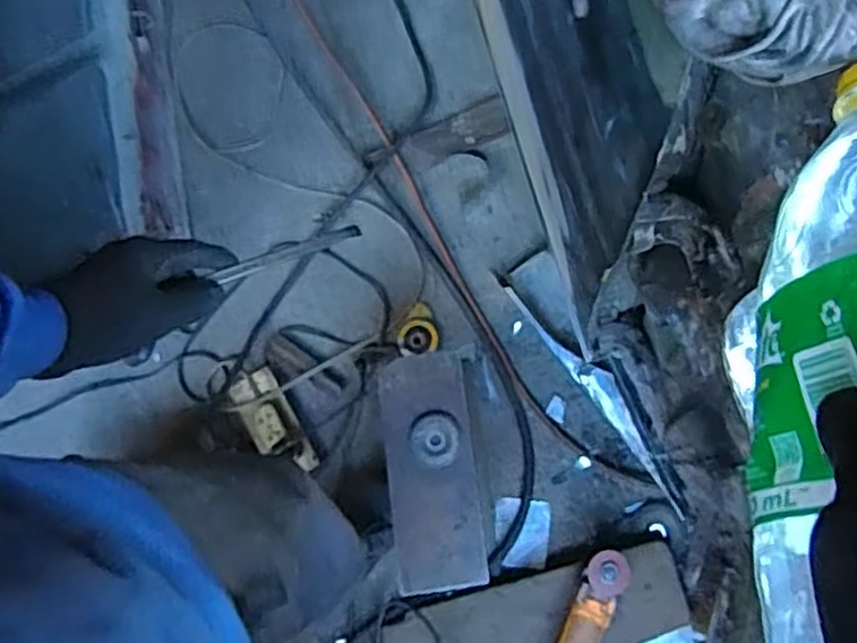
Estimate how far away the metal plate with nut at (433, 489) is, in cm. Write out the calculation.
Opposite edges: (422, 353), (449, 593)
Actual span ≈ 34.4 cm
Span in pixels = √((449 - 422)² + (593 - 353)²) = 242 px
Focal length ≈ 750 px
Depth = focal length · actual span / span in pixels = 750 · 34.4 / 242 = 106.6 cm
